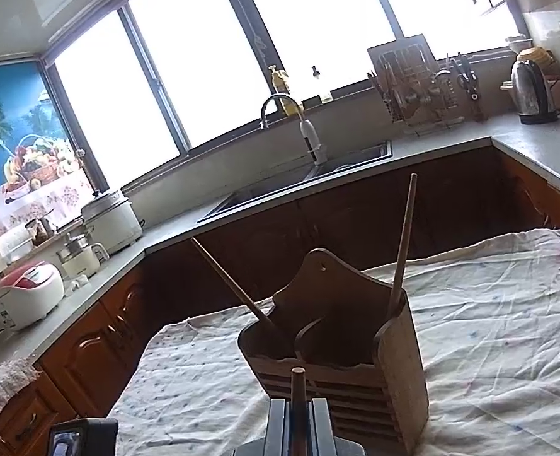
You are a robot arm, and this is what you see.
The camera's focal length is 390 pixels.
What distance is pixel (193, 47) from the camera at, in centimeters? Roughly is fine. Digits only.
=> 202
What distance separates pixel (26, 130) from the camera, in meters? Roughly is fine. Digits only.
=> 1.94
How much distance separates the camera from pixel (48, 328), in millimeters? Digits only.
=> 1123
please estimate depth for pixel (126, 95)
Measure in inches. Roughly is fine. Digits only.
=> 86
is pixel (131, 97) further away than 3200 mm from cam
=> no
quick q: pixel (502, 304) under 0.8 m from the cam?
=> yes
